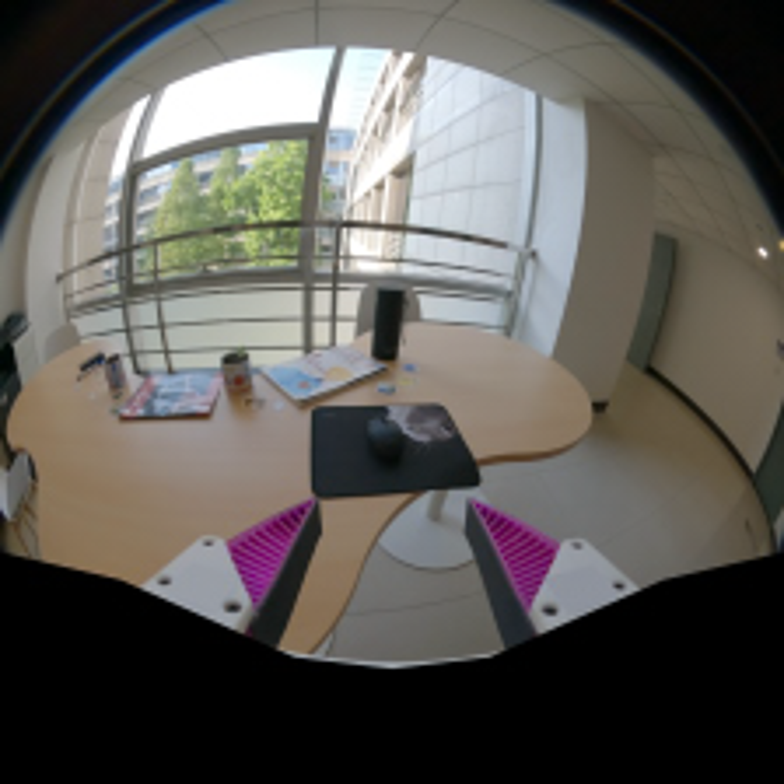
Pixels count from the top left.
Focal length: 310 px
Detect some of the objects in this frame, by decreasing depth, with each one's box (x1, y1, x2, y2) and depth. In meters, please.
gray chair: [357, 280, 420, 336], 1.639 m
black cylindrical speaker: [371, 287, 406, 360], 0.816 m
open magazine: [262, 346, 385, 402], 0.749 m
tin can: [220, 354, 252, 392], 0.627 m
colorful magazine: [119, 374, 224, 420], 0.593 m
black mouse pad: [312, 402, 480, 497], 0.556 m
black computer mouse: [368, 416, 406, 462], 0.537 m

